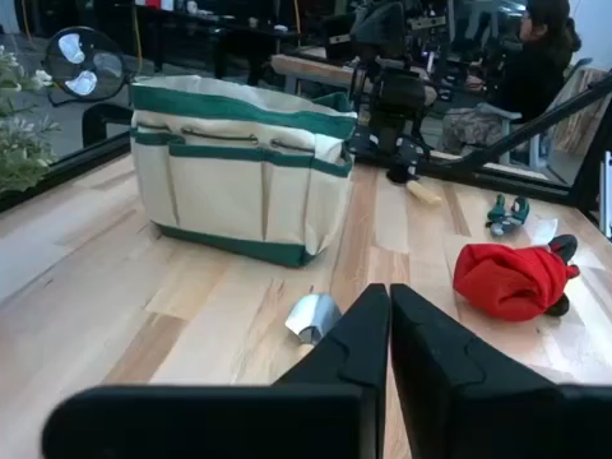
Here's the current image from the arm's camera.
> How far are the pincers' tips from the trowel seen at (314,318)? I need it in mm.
It's 229 millimetres.
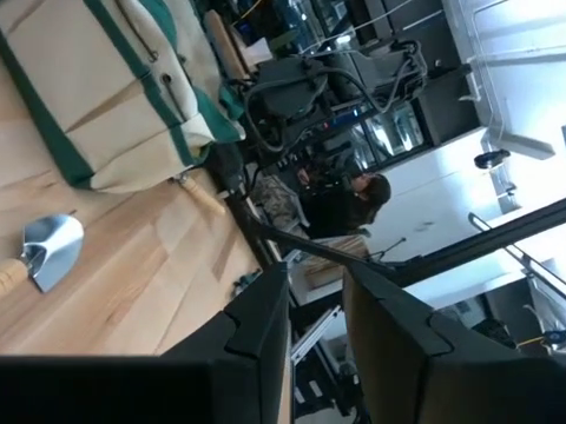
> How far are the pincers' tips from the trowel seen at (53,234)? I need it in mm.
It's 235 millimetres.
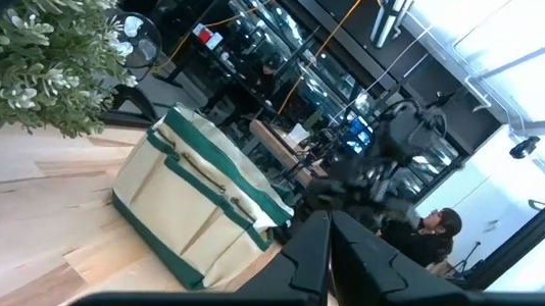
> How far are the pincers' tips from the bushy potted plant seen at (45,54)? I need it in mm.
It's 237 millimetres.
